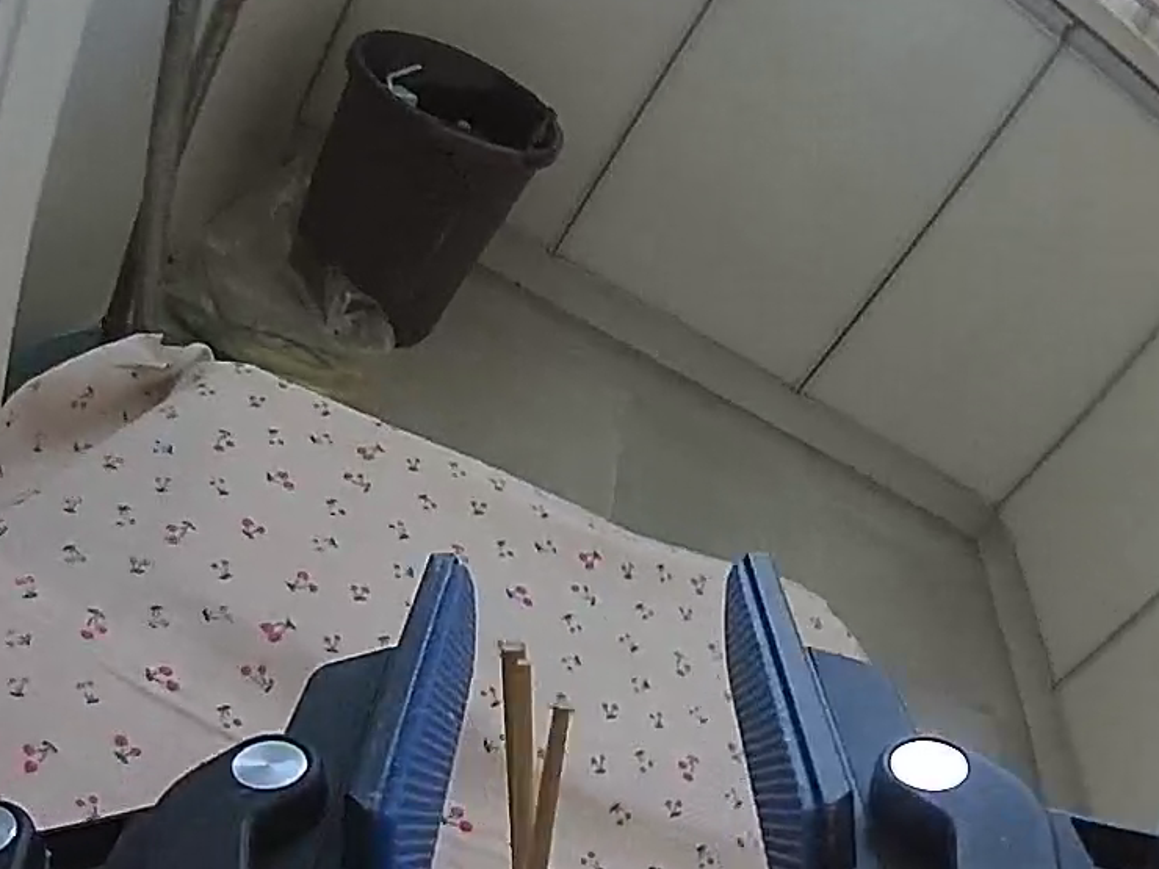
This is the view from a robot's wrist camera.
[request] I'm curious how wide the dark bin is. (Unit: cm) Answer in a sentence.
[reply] It measures about 21.5 cm.
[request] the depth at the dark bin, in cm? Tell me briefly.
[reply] 96.3 cm or so.
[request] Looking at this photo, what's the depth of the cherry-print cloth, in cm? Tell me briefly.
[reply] Roughly 42.0 cm from the viewpoint.
